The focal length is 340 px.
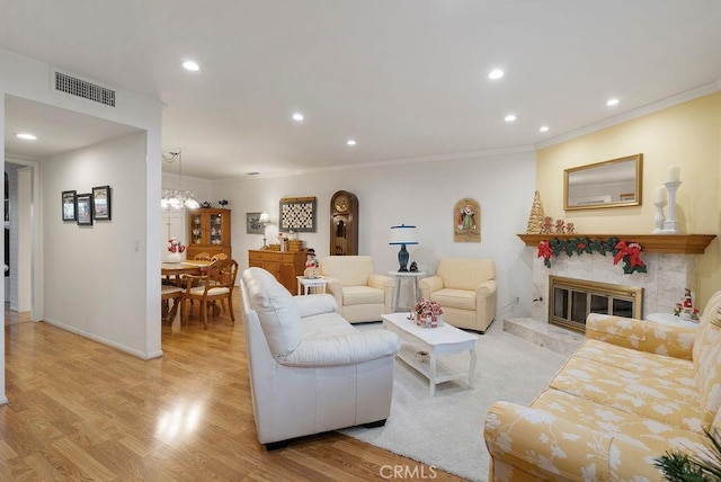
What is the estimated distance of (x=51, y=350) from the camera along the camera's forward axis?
3408 millimetres

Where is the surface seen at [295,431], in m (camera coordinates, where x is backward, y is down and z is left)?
(-1.92, 1.09, 0.37)

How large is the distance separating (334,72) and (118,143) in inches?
95.5

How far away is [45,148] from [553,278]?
6268 mm

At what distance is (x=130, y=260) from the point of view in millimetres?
3352

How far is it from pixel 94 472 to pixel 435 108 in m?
3.71

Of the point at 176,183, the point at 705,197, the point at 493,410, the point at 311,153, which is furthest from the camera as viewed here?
the point at 176,183

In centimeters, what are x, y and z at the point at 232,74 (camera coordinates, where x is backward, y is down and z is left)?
(-270, -133, 102)

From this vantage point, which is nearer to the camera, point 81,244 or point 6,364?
point 6,364

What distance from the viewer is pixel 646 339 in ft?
7.39

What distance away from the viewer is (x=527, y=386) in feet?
9.00

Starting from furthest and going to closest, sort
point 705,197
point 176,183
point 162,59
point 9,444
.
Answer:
1. point 176,183
2. point 705,197
3. point 162,59
4. point 9,444

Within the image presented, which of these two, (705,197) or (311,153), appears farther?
(311,153)

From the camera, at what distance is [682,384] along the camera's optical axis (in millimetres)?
1755

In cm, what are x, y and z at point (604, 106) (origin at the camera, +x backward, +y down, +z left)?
(-333, -133, -241)

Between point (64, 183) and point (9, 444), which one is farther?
point (64, 183)

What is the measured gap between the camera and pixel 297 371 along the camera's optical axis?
1.92 metres

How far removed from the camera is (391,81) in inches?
111

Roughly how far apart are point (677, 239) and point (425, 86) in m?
2.58

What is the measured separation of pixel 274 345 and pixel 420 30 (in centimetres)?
209

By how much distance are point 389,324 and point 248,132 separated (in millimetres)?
2910

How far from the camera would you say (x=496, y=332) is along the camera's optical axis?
14.1 ft

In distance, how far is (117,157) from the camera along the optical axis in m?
3.49
